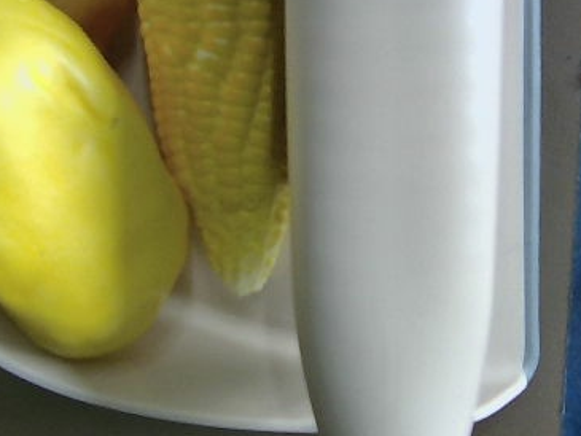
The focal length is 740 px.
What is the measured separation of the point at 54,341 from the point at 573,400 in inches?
5.46

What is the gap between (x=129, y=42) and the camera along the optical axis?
200mm

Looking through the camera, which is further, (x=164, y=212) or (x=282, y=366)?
(x=282, y=366)

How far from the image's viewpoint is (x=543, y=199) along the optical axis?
0.20m

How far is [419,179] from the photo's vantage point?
0.343 ft

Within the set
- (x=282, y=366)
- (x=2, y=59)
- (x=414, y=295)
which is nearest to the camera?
(x=414, y=295)

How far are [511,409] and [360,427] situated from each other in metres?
0.12

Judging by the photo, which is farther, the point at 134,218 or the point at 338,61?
the point at 134,218

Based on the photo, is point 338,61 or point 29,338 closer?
point 338,61

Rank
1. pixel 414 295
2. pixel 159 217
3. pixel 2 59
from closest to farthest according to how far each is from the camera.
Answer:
pixel 414 295
pixel 2 59
pixel 159 217

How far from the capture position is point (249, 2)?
5.61 inches

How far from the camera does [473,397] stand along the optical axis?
111mm

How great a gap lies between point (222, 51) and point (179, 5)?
0.047ft

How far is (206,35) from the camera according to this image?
150 millimetres

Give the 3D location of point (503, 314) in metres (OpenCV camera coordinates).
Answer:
(0.060, 0.027, 0.205)

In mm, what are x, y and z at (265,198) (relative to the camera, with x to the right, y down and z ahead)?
(-5, -4, 157)

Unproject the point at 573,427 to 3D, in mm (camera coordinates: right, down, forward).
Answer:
(80, 59, 205)

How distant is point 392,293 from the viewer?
10.6 cm

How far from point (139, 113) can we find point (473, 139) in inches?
3.52

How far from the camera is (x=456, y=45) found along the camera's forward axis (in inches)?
4.08

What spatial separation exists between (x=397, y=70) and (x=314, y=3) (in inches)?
0.65

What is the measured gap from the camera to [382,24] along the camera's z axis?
0.10 metres
